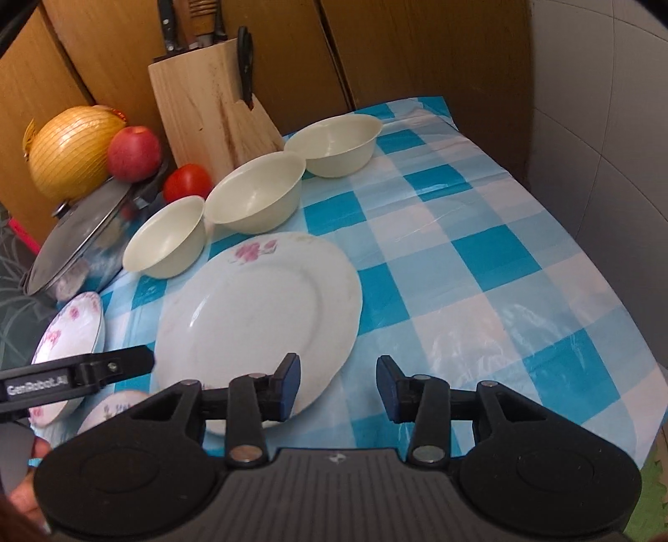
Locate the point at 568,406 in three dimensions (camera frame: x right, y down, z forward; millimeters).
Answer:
(137, 69, 136)

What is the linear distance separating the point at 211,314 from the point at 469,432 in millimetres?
212

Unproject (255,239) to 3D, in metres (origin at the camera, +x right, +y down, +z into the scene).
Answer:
(-0.075, -0.047, 0.279)

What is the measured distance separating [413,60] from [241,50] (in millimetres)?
270

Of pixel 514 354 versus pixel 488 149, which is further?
pixel 488 149

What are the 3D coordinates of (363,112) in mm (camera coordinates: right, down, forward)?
(41, -279, 433)

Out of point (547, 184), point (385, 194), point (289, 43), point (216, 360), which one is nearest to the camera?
point (216, 360)

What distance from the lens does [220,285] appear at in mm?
263

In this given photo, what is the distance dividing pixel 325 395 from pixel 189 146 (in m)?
0.37

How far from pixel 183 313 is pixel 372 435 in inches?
7.37

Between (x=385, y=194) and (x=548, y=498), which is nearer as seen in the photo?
(x=548, y=498)

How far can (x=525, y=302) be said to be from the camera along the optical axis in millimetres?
187

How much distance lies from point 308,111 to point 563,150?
1.565ft

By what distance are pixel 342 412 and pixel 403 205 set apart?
19.2 centimetres

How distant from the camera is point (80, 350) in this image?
0.28 metres

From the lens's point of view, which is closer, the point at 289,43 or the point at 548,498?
the point at 548,498

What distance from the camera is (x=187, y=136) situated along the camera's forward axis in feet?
1.15

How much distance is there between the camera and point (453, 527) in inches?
1.42

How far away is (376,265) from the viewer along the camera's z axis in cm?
24.2

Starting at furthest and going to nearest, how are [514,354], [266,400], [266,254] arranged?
[266,254] > [514,354] > [266,400]

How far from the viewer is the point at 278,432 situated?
7.03 inches

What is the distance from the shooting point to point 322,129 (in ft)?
1.17

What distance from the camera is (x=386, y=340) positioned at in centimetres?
20.1
